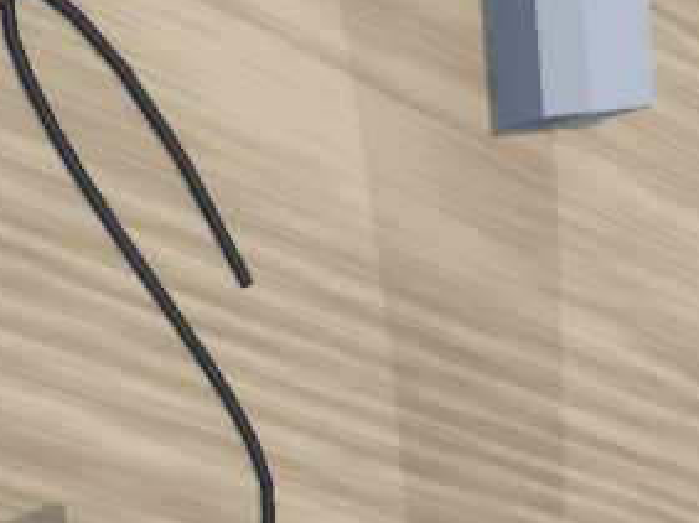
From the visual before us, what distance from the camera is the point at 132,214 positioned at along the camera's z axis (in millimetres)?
297

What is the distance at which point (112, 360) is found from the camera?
0.293 m

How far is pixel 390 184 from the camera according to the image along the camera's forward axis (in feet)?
1.122

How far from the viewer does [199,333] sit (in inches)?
12.10

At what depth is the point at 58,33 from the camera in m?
0.288

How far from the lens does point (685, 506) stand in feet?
1.323

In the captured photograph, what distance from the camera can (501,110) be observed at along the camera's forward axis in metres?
0.360

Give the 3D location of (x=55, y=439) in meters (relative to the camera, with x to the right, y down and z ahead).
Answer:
(-0.107, 0.065, 0.283)

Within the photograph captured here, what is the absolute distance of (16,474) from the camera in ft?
0.907

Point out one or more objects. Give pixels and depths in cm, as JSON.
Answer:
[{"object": "box", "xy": [571, 21], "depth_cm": 34.2}]
